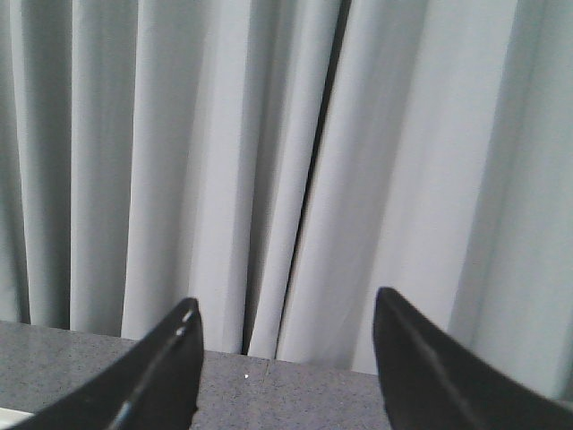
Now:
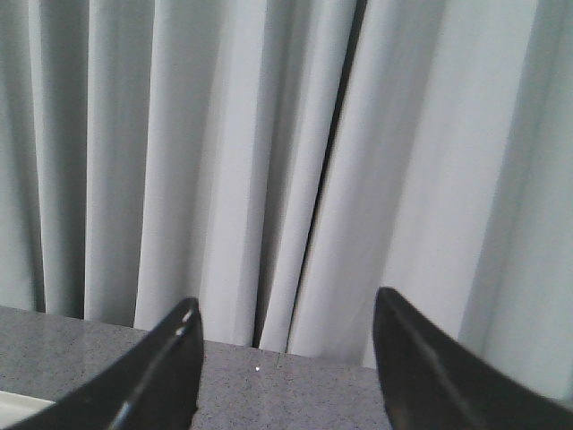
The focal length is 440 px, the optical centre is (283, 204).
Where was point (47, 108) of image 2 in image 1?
[30, 116]
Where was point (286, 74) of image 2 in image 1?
[271, 80]
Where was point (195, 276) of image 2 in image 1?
[183, 283]
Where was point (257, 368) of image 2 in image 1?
[246, 375]
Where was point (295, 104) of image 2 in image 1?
[281, 110]
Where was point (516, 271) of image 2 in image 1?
[502, 273]
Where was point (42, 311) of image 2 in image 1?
[27, 322]
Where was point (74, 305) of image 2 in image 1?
[60, 316]
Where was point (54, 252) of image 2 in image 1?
[38, 261]
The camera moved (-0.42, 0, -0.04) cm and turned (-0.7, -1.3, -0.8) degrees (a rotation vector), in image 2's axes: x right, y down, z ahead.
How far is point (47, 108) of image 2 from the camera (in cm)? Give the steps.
In image 1: (30, 116)
Lens distortion: small
Corrected for the turn = (30, 116) rotated by (0.7, 1.3, 0.8) degrees = (44, 108)
Parallax in x = 44 - 47 = -3 px, too small to triangulate
Estimated depth ≈ 63.6 cm
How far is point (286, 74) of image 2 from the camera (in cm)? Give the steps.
In image 1: (271, 80)
Lens distortion: small
Corrected for the turn = (271, 80) rotated by (0.7, 1.3, 0.8) degrees = (283, 74)
Parallax in x = 283 - 286 = -3 px, too small to triangulate
Estimated depth ≈ 60.8 cm
